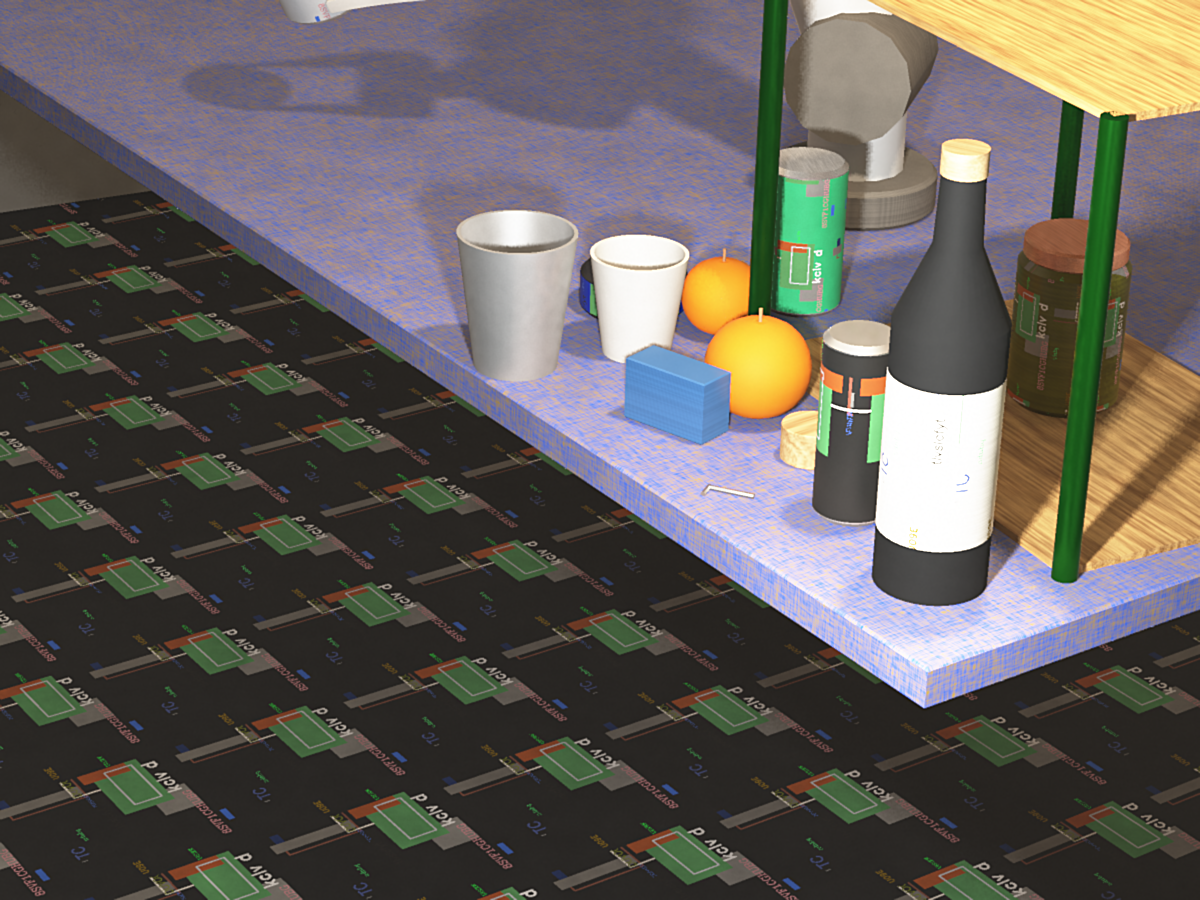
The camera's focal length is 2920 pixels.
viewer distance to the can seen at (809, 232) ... 2.28 meters
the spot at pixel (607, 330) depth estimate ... 2.22 meters
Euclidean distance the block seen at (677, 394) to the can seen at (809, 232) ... 0.25 meters
